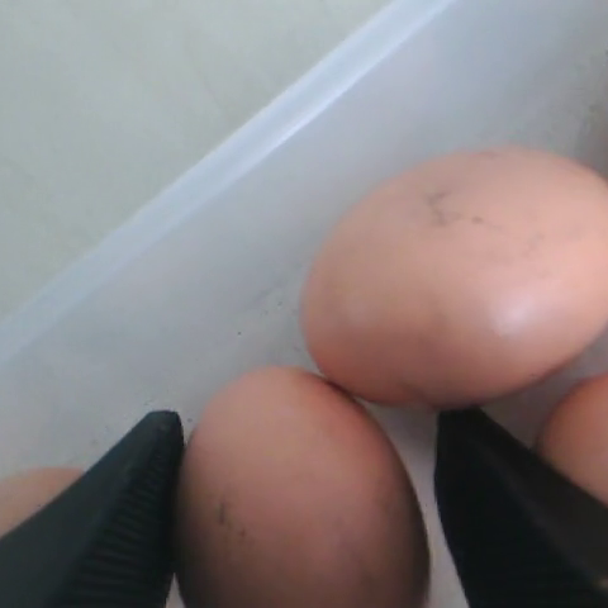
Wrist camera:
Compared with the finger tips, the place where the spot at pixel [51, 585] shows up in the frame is lower.
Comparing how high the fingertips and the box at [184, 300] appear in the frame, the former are lower.
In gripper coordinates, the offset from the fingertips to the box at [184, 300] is 30mm left, 16mm up and 41mm forward.
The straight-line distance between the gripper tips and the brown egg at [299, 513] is 32mm.
